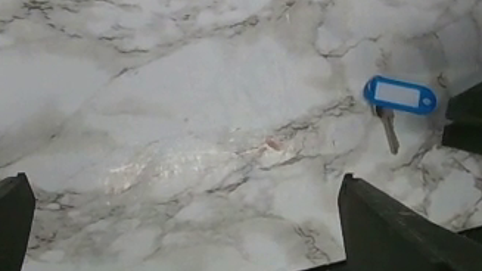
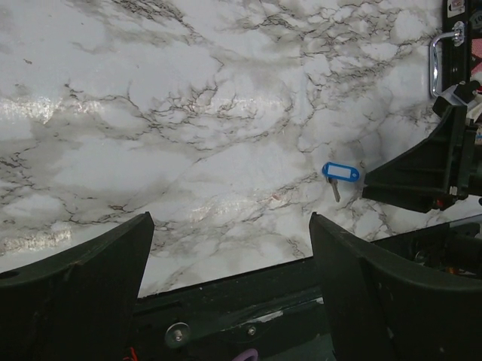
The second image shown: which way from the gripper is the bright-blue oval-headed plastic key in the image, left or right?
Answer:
right
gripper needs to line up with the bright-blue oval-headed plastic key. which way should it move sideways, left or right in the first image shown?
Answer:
right
